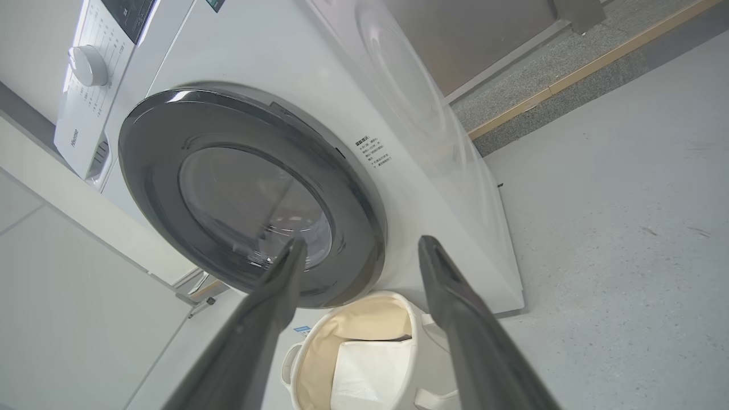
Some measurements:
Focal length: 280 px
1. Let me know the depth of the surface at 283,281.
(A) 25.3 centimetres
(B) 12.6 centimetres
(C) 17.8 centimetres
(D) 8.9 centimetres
(D)
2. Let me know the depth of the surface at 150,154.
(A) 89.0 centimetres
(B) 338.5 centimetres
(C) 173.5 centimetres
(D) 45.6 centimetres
(D)
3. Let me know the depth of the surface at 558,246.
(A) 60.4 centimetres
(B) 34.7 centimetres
(A)
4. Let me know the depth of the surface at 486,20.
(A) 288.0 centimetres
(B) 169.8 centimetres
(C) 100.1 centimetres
(C)
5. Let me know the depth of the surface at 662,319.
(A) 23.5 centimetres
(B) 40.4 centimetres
(B)
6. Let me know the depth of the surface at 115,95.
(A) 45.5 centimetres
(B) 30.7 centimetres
(A)
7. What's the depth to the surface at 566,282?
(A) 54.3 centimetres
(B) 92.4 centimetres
(A)
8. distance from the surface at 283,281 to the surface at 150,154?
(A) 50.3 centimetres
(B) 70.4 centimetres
(A)
